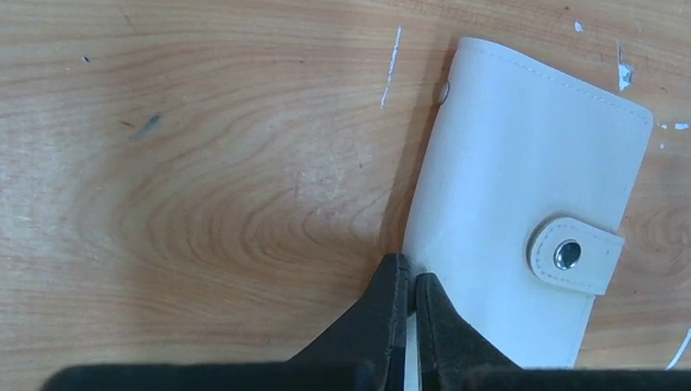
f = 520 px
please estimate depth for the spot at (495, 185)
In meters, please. 0.146 meters
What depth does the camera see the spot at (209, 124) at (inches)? 5.2 inches
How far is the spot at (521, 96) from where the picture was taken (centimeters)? 14.5 centimeters
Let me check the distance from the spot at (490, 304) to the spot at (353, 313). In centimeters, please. 6.6 centimeters
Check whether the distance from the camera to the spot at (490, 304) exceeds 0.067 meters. Yes
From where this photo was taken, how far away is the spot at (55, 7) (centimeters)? 11.7 centimeters
